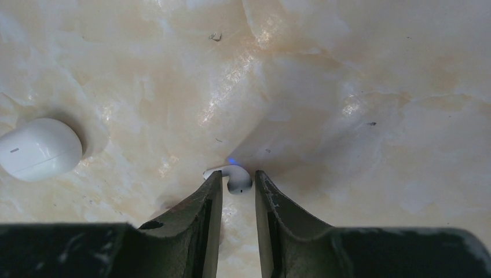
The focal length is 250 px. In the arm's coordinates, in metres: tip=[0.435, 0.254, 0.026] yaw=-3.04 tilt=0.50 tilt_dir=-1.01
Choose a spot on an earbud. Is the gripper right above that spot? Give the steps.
Earbud: at (239, 185)
Spot straight below the gripper: (239, 174)
Gap right in the image: about 0.000 m
Gap up in the image: about -0.007 m
Image right, in the arm's axes = (cos(yaw), sin(yaw)) = (cos(-3.04), sin(-3.04)) = (-0.995, -0.101)
Image up, in the arm's axes = (-sin(yaw), cos(yaw)) = (0.101, -0.995)
Move = gap right * image right + gap up * image up = 0.000 * (-0.995, -0.101) + (-0.007) * (0.101, -0.995) = (-0.001, 0.007) m
New position = tip + move = (0.435, 0.254) + (-0.001, 0.007) = (0.434, 0.261) m
Length of the move = sqrt((-0.001)^2 + 0.007^2) = 0.007 m
Lined up (within 0.02 m)? 0.007 < 0.02, so yes
